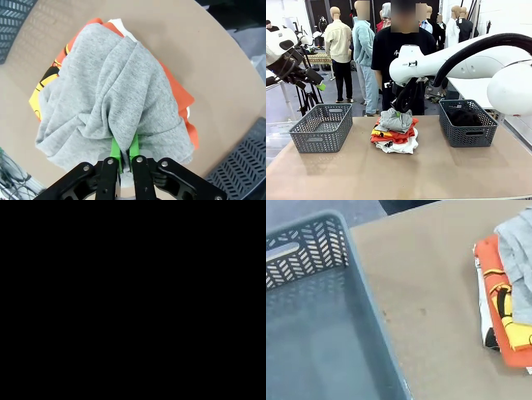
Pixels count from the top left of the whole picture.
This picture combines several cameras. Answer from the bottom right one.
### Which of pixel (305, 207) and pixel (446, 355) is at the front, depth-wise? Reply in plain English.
That's pixel (446, 355).

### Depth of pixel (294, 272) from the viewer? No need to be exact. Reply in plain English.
About 0.56 m from the camera.

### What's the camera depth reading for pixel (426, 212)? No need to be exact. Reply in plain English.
Around 0.64 m.

